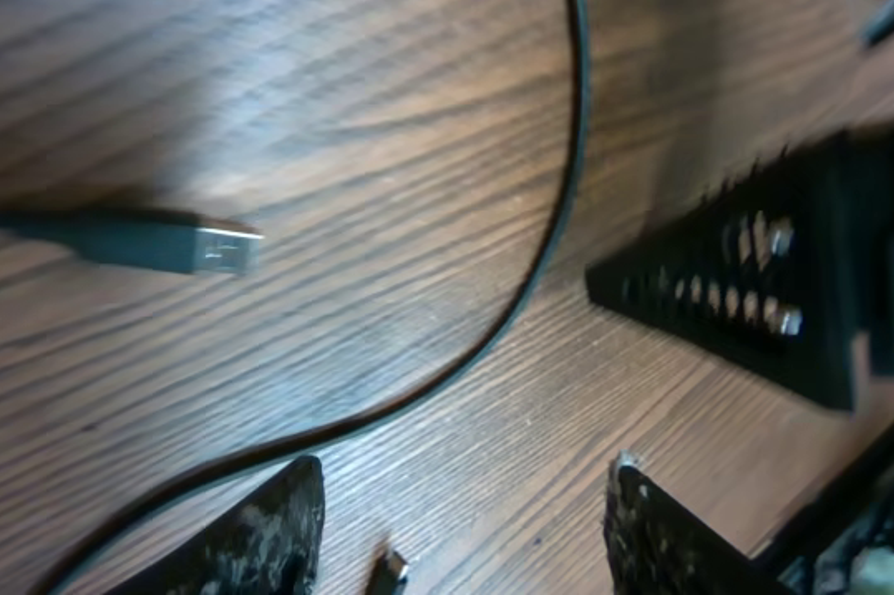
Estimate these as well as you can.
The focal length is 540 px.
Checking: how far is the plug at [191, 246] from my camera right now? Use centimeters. Around 13.2 cm
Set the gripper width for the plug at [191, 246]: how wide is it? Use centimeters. Around 1.4 cm
